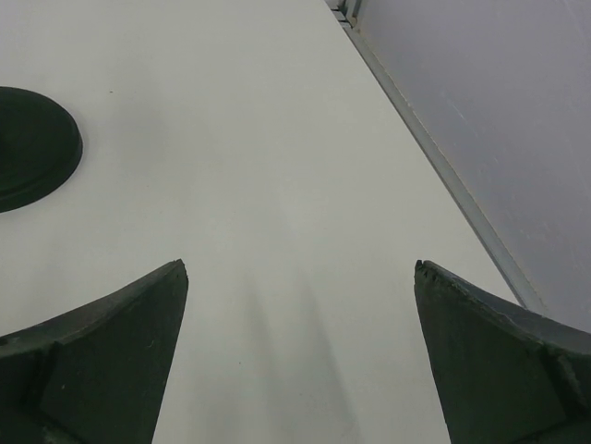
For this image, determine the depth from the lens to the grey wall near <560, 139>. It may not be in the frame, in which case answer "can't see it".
0.301 m
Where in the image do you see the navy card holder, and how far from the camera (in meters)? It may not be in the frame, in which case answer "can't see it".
can't see it
